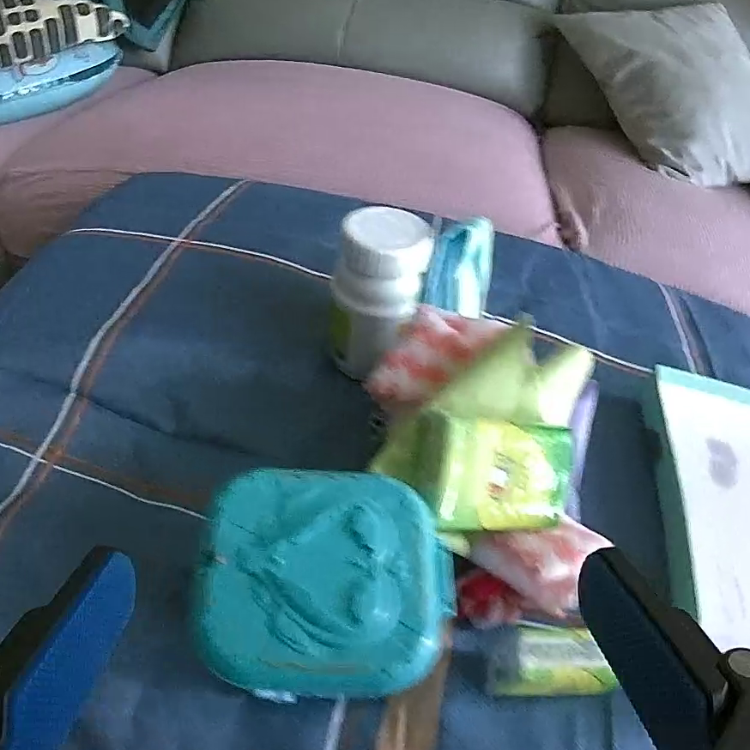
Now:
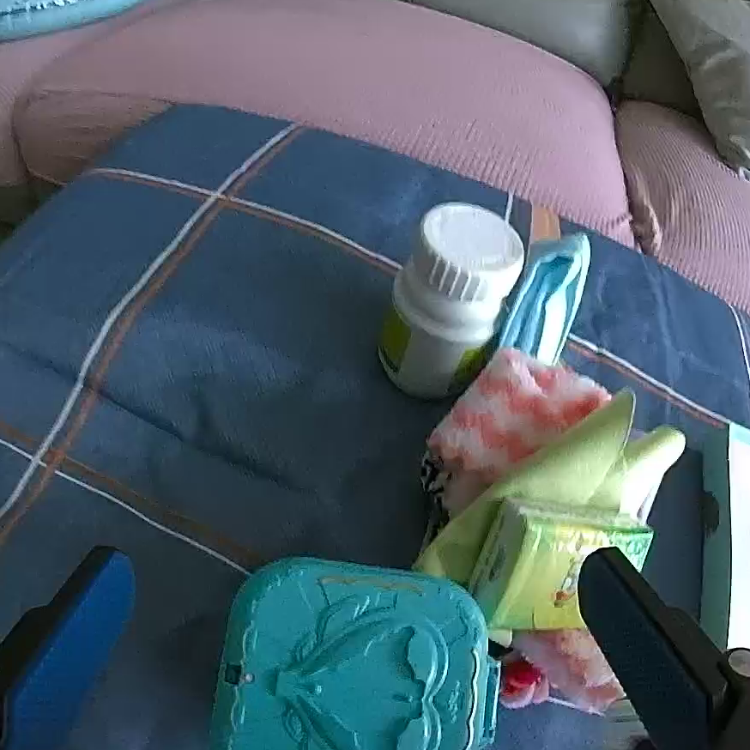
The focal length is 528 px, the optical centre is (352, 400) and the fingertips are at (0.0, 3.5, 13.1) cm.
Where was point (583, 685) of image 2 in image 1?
[541, 578]
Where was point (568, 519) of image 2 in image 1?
[489, 420]
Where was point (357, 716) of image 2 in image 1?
[315, 579]
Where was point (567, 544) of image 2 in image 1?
[491, 439]
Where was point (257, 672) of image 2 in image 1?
[226, 553]
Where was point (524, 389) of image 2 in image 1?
[438, 330]
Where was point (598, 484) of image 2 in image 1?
[515, 395]
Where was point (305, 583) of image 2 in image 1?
[264, 480]
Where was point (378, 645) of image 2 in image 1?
[330, 520]
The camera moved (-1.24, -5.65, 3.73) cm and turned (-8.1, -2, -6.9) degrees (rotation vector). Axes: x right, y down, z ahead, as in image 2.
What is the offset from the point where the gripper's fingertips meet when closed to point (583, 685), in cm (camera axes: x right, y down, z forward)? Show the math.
Match in image 1: (541, 578)
Lens distortion: too large to triangulate
Depth ≈ 17.1 cm
Right of the camera ≈ 9.1 cm
Down from the camera ≈ 11.2 cm
Offset = (right, down, depth) - fingertips = (9.1, 11.2, 17.1) - (0.0, 3.5, 13.1) = (9.1, 7.7, 4.0) cm
Between the fingers? no
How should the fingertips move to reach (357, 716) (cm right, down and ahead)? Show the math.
Match in image 1: (315, 579)
Lens distortion: too large to triangulate
Depth ≈ 13.1 cm
Right of the camera ≈ 0.1 cm
Down from the camera ≈ 9.0 cm
Offset = (right, down, depth) - fingertips = (0.1, 9.0, 13.1) - (0.0, 3.5, 13.1) = (0.1, 5.5, 0.0) cm
Between the fingers? no
